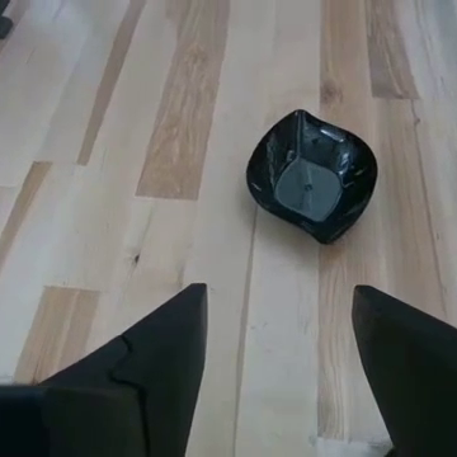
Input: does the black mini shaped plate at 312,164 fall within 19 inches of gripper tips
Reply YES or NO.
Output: YES
